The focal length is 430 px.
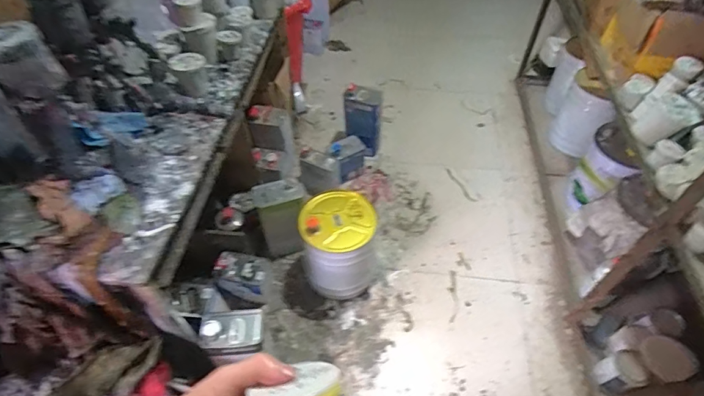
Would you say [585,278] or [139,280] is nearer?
[139,280]

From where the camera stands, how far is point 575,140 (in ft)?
6.08

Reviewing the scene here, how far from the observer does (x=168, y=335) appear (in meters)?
1.10

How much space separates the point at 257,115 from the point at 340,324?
90.2cm

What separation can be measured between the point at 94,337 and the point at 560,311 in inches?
54.65

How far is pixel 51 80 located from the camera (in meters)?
0.86

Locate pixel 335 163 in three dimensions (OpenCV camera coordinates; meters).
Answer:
(-0.068, -0.140, 1.725)

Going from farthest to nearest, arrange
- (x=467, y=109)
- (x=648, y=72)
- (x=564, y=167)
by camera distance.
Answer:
(x=467, y=109) → (x=564, y=167) → (x=648, y=72)

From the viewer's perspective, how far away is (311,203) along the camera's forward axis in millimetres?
1443

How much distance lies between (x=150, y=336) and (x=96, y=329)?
0.14 meters

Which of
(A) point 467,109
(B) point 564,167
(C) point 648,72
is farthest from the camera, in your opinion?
(A) point 467,109

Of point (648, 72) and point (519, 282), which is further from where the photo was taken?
point (519, 282)

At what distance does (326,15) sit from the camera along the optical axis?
7.353 feet

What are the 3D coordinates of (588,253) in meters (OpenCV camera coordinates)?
(0.851, 0.199, 1.529)

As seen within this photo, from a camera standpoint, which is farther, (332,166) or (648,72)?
(332,166)

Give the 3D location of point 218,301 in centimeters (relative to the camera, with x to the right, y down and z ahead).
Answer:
(-40.0, 31.0, 127.4)

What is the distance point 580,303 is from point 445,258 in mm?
474

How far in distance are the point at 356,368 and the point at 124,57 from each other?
118.1 centimetres

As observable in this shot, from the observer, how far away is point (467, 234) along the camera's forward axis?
1.67 m

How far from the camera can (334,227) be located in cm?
137.1

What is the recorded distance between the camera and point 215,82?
1271 mm

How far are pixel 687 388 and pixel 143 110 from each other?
5.562 feet

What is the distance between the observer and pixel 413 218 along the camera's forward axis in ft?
5.69
